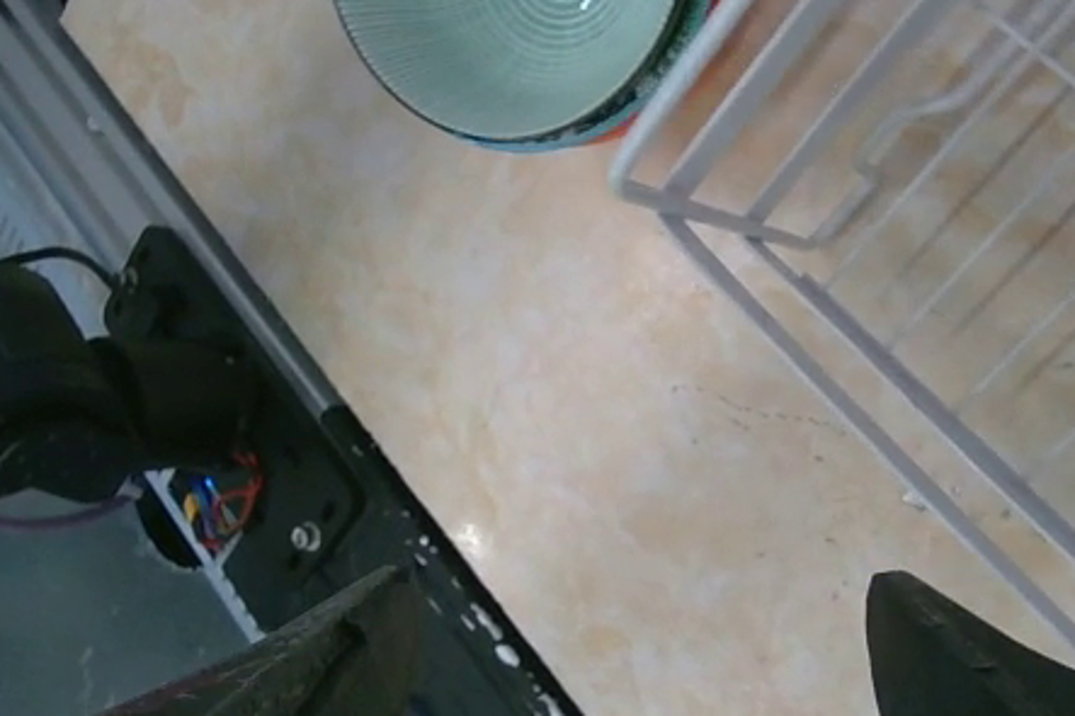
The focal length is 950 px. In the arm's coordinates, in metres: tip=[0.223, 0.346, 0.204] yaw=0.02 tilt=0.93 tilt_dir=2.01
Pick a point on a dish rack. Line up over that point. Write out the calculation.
Dish rack: at (1059, 180)
Where the gripper would land: (921, 480)
Offset right in the image ≈ 0.041 m
Offset up in the image ≈ 0.094 m
Image right, in the arm's axes = (cos(yaw), sin(yaw)) = (cos(0.02), sin(0.02)) = (1.000, 0.020)
Image up, in the arm's axes = (-sin(yaw), cos(yaw)) = (-0.020, 1.000)
Move = offset right × image right + offset up × image up = 0.041 × (1.000, 0.020) + 0.094 × (-0.020, 1.000) = (0.039, 0.095) m
Target = tip + move = (0.223, 0.346) + (0.039, 0.095) = (0.262, 0.441) m
Distance to move = √(0.039² + 0.095²) = 0.103 m
Lined up to begin with (within 0.02 m)? 0.103 ≥ 0.02, so no
